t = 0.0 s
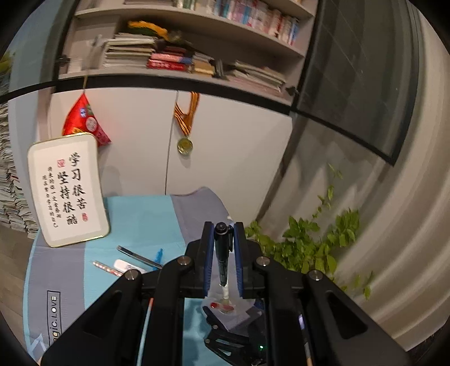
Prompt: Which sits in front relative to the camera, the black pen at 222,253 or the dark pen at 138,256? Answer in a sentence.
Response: Depth-wise, of the black pen at 222,253 and the dark pen at 138,256, the nearer is the black pen.

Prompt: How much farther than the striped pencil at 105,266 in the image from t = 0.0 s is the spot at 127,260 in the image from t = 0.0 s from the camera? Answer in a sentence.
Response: The extra depth of the spot at 127,260 in the image from t = 0.0 s over the striped pencil at 105,266 in the image from t = 0.0 s is 3.9 cm.

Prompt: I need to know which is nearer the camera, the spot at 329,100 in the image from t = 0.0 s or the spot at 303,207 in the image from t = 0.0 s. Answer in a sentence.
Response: When the spot at 329,100 in the image from t = 0.0 s and the spot at 303,207 in the image from t = 0.0 s are compared by distance to the camera, the closer is the spot at 329,100 in the image from t = 0.0 s.

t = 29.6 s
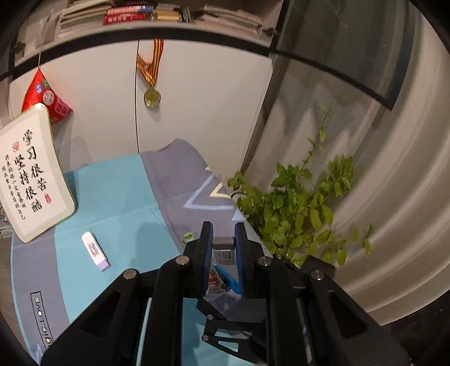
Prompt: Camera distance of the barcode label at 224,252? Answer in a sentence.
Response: The camera depth at the barcode label at 224,252 is 11.2 cm.

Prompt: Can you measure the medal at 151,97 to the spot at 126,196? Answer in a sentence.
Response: Between the medal at 151,97 and the spot at 126,196, the distance is 33.9 cm.

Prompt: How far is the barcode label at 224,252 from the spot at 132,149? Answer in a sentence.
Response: The distance from the barcode label at 224,252 to the spot at 132,149 is 61.5 cm.

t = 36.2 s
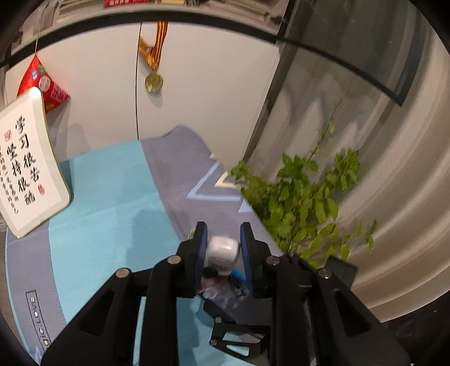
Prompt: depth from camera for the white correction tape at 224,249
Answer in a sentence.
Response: Along the camera's viewing axis, the white correction tape at 224,249 is 11.1 cm out.

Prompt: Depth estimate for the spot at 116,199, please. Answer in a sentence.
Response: The camera sees the spot at 116,199 at a depth of 27.5 cm.

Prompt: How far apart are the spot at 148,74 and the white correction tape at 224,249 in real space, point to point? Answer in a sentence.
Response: The direct distance between the spot at 148,74 and the white correction tape at 224,249 works out to 53.7 cm.

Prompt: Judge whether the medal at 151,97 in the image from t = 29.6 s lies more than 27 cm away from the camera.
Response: yes

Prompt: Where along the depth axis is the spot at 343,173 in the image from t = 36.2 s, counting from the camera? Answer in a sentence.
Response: From where the picture was taken, the spot at 343,173 in the image from t = 36.2 s is about 50.0 cm away.

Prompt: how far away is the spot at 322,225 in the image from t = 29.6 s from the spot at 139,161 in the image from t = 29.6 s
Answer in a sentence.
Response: The spot at 322,225 in the image from t = 29.6 s lies at a distance from the spot at 139,161 in the image from t = 29.6 s of about 64.6 cm.

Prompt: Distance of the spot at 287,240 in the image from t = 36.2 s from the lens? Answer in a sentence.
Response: The spot at 287,240 in the image from t = 36.2 s has a depth from the camera of 56.0 cm.

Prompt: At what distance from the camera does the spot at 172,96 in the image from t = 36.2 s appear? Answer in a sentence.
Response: The camera depth at the spot at 172,96 in the image from t = 36.2 s is 51.3 cm.

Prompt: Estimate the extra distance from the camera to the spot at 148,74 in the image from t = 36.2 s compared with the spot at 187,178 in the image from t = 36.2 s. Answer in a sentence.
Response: The difference in camera distance, the spot at 148,74 in the image from t = 36.2 s minus the spot at 187,178 in the image from t = 36.2 s, is 5.9 cm.

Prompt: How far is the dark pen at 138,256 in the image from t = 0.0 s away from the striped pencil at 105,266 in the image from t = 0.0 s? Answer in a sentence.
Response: Going straight from the dark pen at 138,256 in the image from t = 0.0 s to the striped pencil at 105,266 in the image from t = 0.0 s covers 8.0 cm.

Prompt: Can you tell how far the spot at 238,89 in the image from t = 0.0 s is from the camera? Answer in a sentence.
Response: Looking through the camera, the spot at 238,89 in the image from t = 0.0 s is about 59.1 cm away.

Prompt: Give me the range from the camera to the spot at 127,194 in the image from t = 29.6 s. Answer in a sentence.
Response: The spot at 127,194 in the image from t = 29.6 s appears at a camera distance of 33.0 cm.

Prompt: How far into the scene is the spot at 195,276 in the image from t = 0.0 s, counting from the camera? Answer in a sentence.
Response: The camera sees the spot at 195,276 in the image from t = 0.0 s at a depth of 6.9 cm.

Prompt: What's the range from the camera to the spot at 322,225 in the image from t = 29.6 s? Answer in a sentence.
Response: The depth of the spot at 322,225 in the image from t = 29.6 s is 56.4 cm.

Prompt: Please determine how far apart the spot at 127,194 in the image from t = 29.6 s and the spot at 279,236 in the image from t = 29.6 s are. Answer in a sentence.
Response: distance from the spot at 127,194 in the image from t = 29.6 s to the spot at 279,236 in the image from t = 29.6 s is roughly 44.3 cm

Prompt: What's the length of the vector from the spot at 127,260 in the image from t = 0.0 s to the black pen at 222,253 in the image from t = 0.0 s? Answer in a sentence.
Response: The vector from the spot at 127,260 in the image from t = 0.0 s to the black pen at 222,253 in the image from t = 0.0 s has a length of 29.8 cm.

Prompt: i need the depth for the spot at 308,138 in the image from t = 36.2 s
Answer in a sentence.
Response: The spot at 308,138 in the image from t = 36.2 s is at a depth of 64.1 cm.

